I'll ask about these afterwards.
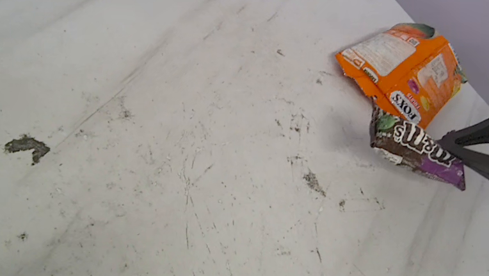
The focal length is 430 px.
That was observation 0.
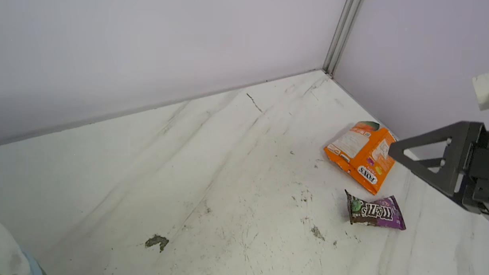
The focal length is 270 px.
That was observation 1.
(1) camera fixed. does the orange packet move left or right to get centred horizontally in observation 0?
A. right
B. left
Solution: B
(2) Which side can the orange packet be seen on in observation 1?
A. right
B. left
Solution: A
